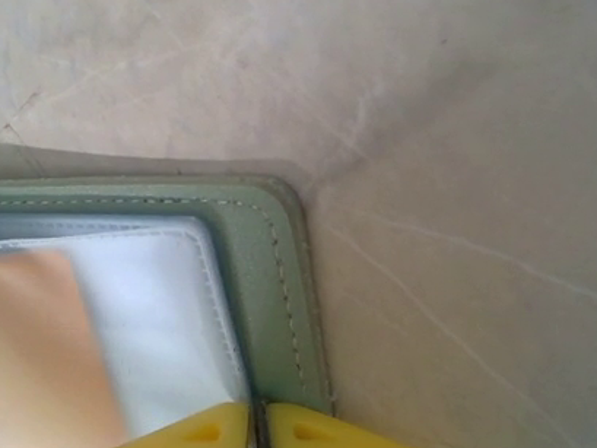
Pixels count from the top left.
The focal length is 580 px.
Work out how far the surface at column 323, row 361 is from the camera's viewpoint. 8.3 centimeters.
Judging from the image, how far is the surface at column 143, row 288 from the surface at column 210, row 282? 1.3 centimeters.
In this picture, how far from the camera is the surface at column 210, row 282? 7.9 centimeters.
